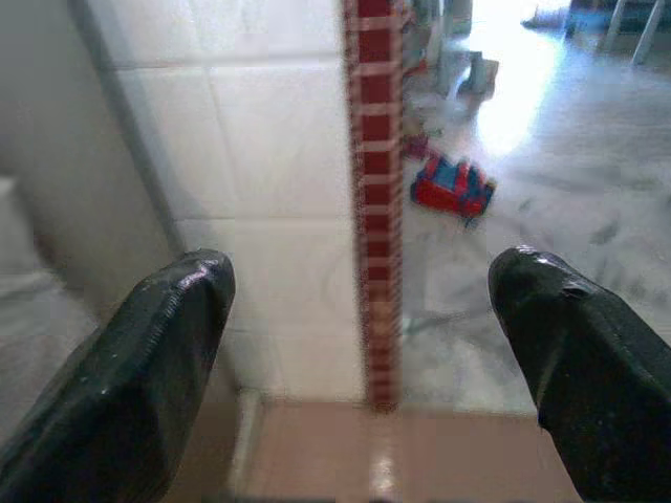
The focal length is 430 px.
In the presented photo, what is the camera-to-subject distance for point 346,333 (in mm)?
813

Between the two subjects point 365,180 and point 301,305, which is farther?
point 301,305

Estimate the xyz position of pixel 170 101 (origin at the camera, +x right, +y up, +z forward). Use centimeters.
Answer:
(-22.1, 19.5, 55.5)

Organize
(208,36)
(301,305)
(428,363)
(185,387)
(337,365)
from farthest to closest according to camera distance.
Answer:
(428,363), (337,365), (301,305), (208,36), (185,387)

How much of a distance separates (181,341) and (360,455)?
88.1 cm

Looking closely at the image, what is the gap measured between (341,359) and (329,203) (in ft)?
1.223

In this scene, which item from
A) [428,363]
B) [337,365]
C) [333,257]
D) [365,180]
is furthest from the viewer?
[428,363]

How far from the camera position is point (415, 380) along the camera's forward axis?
37.84 inches

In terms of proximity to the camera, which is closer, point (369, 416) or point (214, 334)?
point (214, 334)

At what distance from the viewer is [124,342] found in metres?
0.062

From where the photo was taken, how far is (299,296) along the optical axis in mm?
764

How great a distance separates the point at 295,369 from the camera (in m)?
0.897

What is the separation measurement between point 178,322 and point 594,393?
0.067 meters

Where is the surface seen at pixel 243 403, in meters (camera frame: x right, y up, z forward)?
(-0.206, -0.334, 0.921)

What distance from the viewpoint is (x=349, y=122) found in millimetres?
547

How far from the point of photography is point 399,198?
0.624m

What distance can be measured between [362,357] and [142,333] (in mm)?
815

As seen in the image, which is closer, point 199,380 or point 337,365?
point 199,380

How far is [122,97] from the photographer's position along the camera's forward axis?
554 millimetres

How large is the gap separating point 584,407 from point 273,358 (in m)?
0.859

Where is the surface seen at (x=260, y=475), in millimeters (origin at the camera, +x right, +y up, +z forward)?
(-157, -452, 851)

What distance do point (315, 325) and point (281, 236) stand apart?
0.705 ft

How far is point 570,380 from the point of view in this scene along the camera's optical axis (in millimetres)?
71
